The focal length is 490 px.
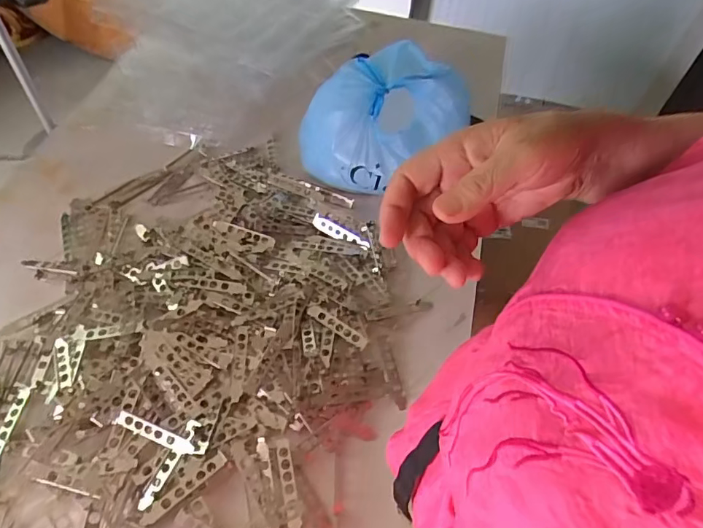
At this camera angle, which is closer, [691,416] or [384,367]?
[691,416]

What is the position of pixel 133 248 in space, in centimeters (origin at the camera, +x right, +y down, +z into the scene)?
(-39.2, -2.8, 87.8)

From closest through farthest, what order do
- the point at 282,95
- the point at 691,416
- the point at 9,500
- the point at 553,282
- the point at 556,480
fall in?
the point at 691,416
the point at 556,480
the point at 553,282
the point at 9,500
the point at 282,95

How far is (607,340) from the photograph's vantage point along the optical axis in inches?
9.93

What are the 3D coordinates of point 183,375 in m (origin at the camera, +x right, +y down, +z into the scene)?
(-0.244, 0.162, 0.710)

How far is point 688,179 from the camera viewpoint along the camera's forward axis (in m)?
0.276

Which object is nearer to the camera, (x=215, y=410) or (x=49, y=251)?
(x=215, y=410)

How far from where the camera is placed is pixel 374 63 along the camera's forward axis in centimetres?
96.0

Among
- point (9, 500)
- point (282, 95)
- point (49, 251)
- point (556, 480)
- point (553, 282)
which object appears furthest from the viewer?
point (282, 95)

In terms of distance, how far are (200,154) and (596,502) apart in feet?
3.297

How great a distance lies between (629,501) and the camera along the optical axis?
20.6 centimetres

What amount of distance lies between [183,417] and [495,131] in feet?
1.891

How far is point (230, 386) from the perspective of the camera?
2.338 feet

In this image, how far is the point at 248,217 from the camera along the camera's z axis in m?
0.922

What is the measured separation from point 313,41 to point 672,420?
1.075 meters

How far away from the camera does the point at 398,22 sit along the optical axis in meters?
1.628

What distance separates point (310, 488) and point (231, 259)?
0.389 m

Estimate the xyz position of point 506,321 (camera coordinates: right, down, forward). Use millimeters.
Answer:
(100, 37, 317)

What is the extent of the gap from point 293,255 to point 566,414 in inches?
26.54

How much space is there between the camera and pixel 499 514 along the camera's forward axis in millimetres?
256

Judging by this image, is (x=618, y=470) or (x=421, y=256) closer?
(x=618, y=470)

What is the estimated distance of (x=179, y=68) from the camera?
1167mm

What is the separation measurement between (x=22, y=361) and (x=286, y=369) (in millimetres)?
390
